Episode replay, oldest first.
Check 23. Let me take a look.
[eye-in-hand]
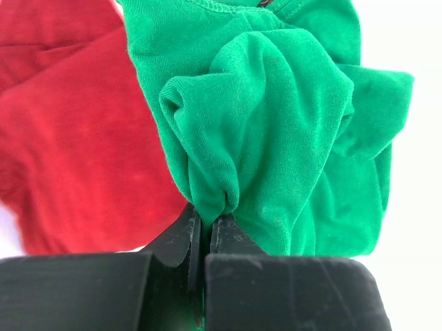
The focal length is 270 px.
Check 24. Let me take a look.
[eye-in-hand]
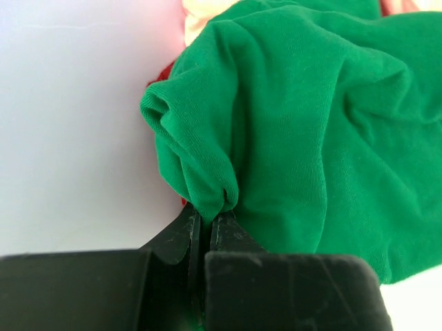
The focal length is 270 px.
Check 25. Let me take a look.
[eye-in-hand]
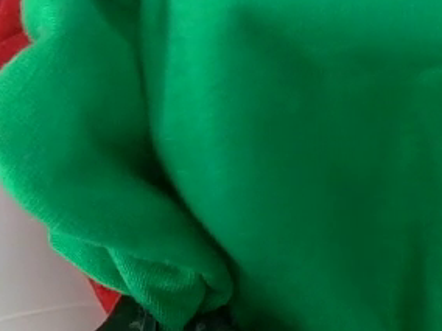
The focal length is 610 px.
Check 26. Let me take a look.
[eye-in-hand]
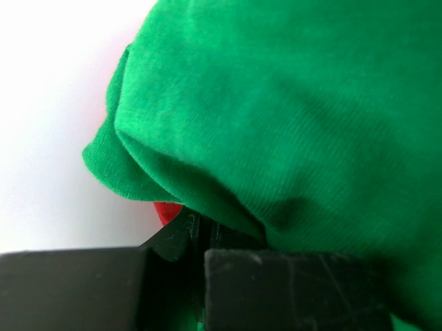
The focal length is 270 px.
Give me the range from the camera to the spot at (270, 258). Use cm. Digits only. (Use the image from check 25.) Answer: 11.9
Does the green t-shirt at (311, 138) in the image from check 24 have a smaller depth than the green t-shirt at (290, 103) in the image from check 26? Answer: No
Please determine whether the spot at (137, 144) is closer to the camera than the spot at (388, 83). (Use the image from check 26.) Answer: No
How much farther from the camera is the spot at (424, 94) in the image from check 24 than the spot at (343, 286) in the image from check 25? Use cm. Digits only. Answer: 4.1
